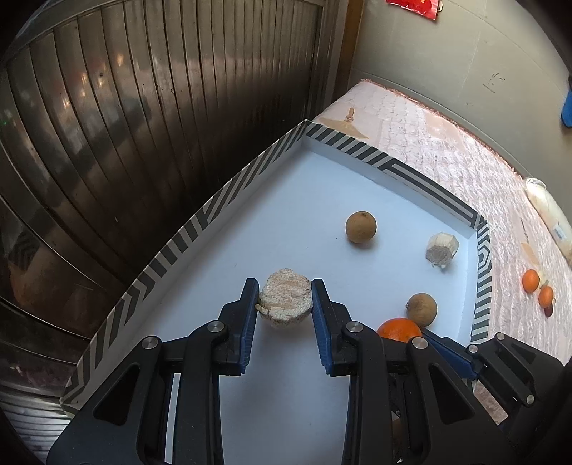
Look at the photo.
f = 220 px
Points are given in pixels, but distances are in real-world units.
[INFO] distance the point at column 118, row 310 to the point at column 428, row 246: 233mm
[INFO] foreground pick, the striped-rim box at column 228, row 200 vs the mandarin at column 398, row 329: the mandarin
[INFO] the point at column 226, row 329 camera depth: 77mm
[INFO] lens-to-dark ribbed wall at column 125, row 107 distance: 138mm
[INFO] more remote of the pink quilted bed at column 446, row 150 and the point at column 428, row 246: the pink quilted bed at column 446, row 150
